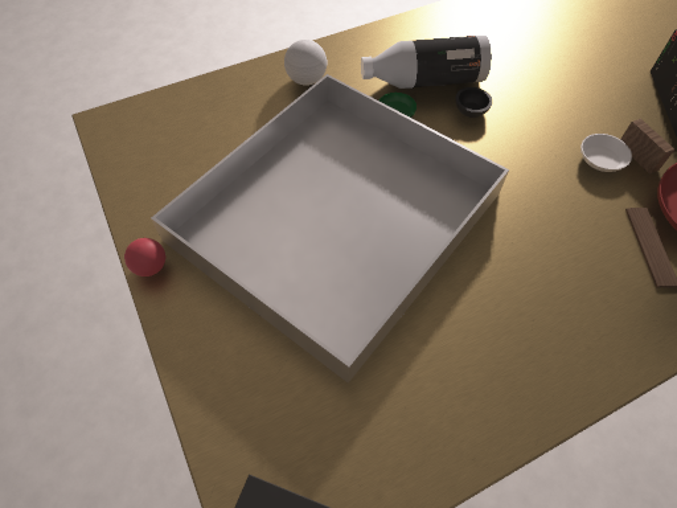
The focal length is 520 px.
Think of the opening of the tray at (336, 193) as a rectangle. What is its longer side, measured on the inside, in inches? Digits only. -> 11.9
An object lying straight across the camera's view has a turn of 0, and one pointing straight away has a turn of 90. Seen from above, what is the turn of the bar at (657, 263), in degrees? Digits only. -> 89
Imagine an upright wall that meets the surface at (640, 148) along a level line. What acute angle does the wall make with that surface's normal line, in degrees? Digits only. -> 90
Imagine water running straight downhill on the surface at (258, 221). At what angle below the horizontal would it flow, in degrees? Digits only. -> 0
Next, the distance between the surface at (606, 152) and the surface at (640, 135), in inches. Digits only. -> 1.7
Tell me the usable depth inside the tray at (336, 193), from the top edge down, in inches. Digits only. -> 1.6
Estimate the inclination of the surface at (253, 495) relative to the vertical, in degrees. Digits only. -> 90
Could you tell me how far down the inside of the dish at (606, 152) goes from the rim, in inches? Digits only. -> 0.5
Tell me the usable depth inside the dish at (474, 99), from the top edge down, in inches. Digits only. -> 0.7
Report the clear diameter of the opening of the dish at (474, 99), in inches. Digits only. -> 1.7
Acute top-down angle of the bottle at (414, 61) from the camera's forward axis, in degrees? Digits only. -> 82
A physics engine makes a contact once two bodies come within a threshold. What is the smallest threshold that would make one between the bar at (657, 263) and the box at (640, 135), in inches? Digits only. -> 2.4
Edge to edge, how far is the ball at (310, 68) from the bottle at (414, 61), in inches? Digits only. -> 1.9
